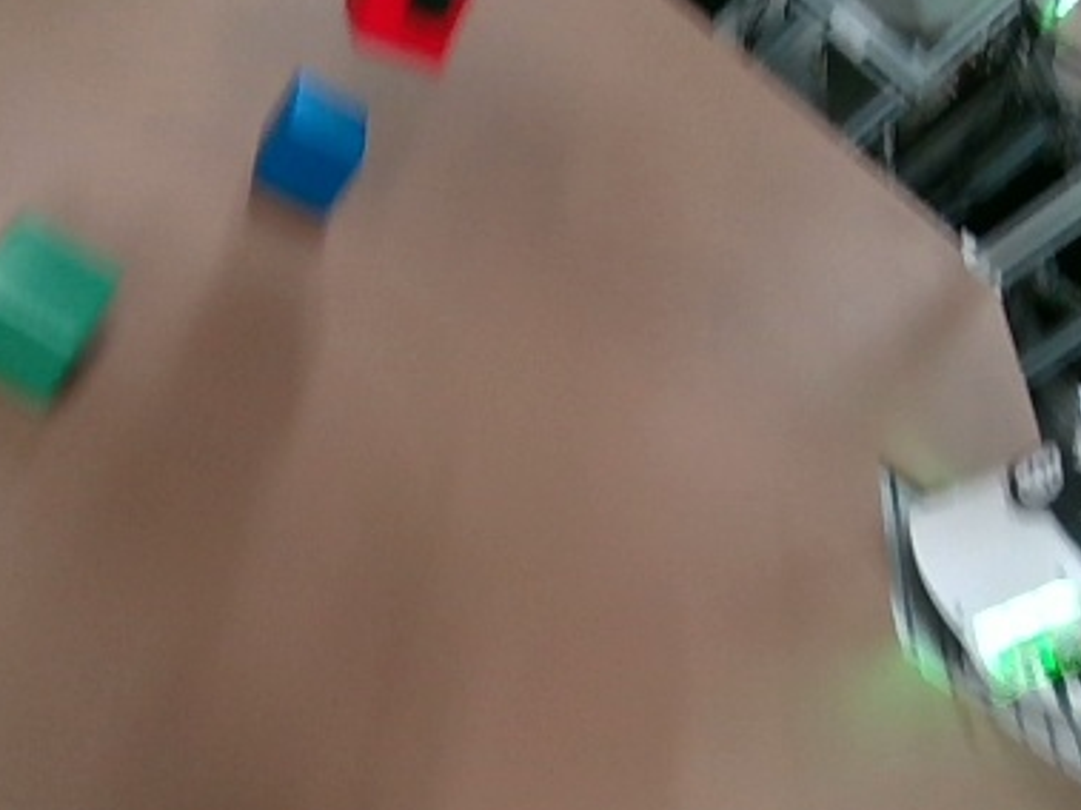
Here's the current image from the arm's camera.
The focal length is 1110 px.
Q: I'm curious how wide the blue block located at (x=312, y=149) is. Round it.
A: 5 cm
